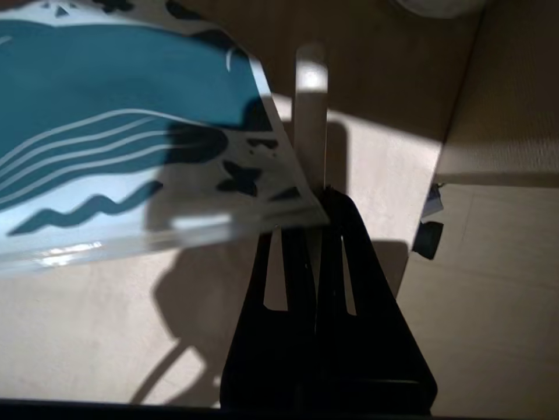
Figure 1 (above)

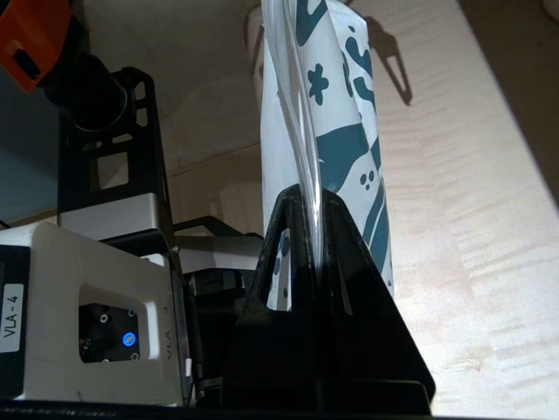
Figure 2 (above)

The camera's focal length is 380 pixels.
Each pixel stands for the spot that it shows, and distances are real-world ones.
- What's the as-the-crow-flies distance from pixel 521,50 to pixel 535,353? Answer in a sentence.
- The segment joining pixel 521,50 and pixel 535,353 has a length of 0.248m.
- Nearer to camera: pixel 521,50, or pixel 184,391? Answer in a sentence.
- For pixel 521,50 versus pixel 184,391, closer to the camera is pixel 521,50.
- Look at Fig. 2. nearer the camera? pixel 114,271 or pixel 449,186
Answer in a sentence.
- Weighing pixel 114,271 against pixel 449,186 for camera distance, the nearer is pixel 449,186.
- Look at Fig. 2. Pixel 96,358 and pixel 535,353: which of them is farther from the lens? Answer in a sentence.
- Comparing pixel 535,353 and pixel 96,358, the more distant object is pixel 96,358.
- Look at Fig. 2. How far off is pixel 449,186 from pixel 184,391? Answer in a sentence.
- The straight-line distance between pixel 184,391 and pixel 449,186 is 0.362m.
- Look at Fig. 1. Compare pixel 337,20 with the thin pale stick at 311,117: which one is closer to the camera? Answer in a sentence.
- Between pixel 337,20 and the thin pale stick at 311,117, the one closer to the camera is the thin pale stick at 311,117.
